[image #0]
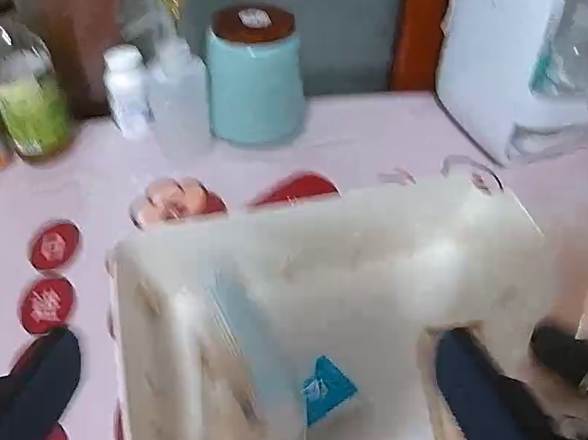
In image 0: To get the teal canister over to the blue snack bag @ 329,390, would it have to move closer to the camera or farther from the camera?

closer

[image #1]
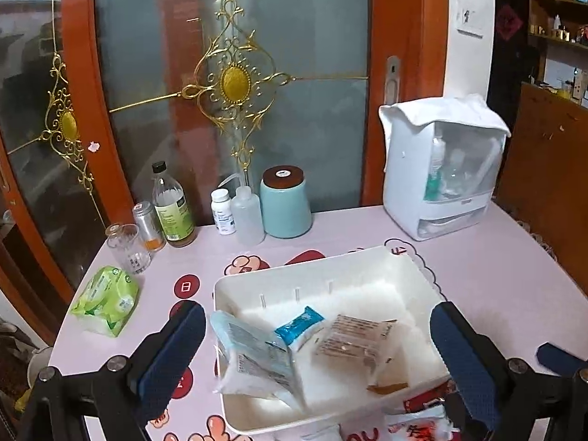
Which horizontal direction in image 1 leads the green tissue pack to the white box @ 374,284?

right

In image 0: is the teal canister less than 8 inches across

yes

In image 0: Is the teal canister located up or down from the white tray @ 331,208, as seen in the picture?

up

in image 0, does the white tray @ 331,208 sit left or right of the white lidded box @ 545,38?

left

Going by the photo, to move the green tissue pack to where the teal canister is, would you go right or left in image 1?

right

